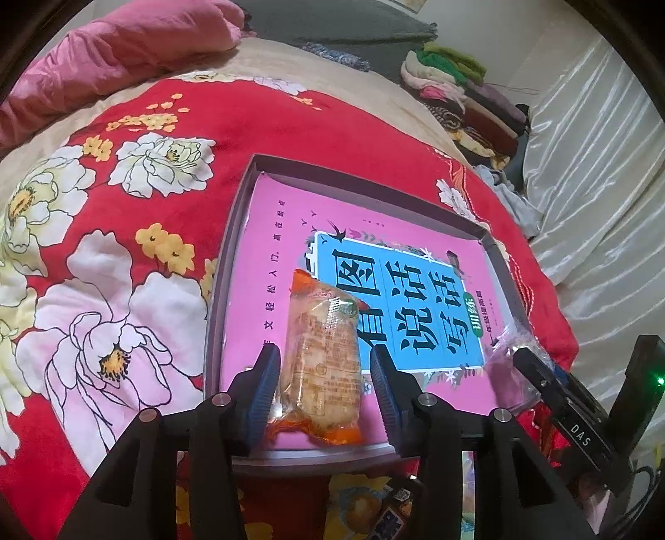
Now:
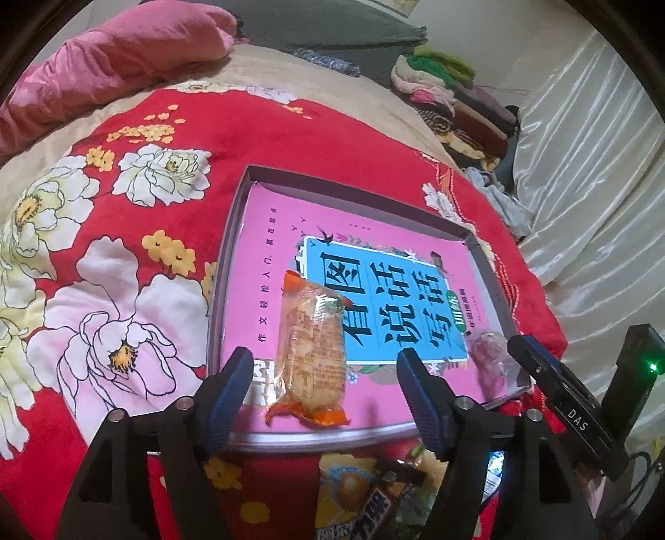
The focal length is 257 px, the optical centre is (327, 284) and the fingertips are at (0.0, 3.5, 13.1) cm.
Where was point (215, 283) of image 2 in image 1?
[216, 282]
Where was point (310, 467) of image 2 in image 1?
[318, 489]
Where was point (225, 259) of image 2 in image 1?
[227, 256]
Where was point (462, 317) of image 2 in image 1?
[479, 322]
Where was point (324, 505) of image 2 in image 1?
[332, 527]
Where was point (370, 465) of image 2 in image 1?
[383, 484]
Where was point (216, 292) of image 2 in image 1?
[216, 292]
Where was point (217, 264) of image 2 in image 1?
[218, 262]
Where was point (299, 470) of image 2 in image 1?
[306, 492]
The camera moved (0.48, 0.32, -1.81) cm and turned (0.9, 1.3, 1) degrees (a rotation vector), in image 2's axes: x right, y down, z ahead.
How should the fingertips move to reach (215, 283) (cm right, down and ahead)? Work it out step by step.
Same point in image 1: (216, 282)
Lens distortion: small
Without the rotation = (216, 282) rotated by (-0.9, -1.3, -1) degrees = (209, 288)
Parallax in x = 209 − 215 = -6 px, too small to triangulate
Depth by eye ≈ 14.0 cm
Right of the camera ≈ -6.5 cm
Down from the camera ≈ -0.1 cm
Offset = (right, down, depth) − fingertips = (-6.5, -0.1, 14.0) − (0.0, 3.5, 13.1) = (-6.5, -3.6, 0.9) cm
Would closing now pinch that exact spot? no
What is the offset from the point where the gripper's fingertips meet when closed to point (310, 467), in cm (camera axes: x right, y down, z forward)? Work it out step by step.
Same point in image 1: (318, 489)
Lens distortion: too large to triangulate
Depth by eye ≈ 12.0 cm
Right of the camera ≈ -1.0 cm
Down from the camera ≈ 10.5 cm
Offset = (right, down, depth) − fingertips = (-1.0, 10.5, 12.0) − (0.0, 3.5, 13.1) = (-1.0, 7.0, -1.1) cm
Would closing now pinch that exact spot? no
